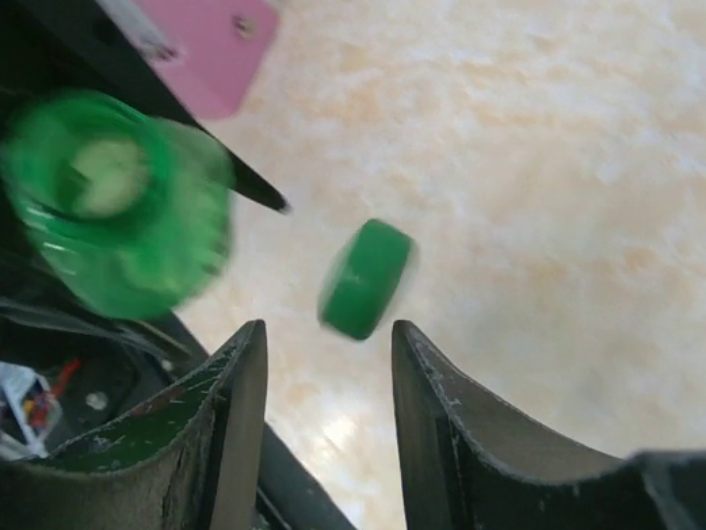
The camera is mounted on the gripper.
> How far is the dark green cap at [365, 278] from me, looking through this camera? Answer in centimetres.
Around 14.0 cm.
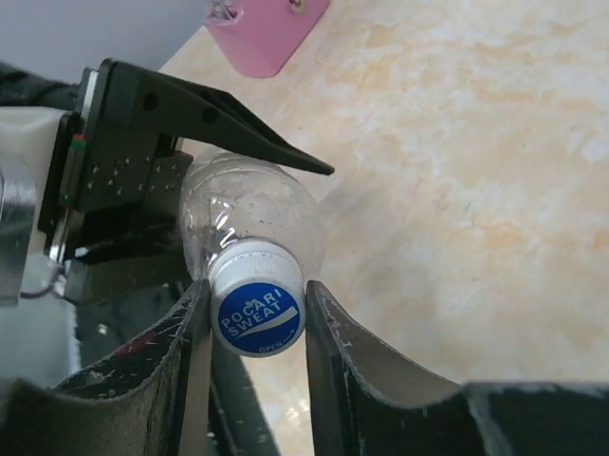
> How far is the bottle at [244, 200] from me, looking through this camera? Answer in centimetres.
Around 18.0 cm.
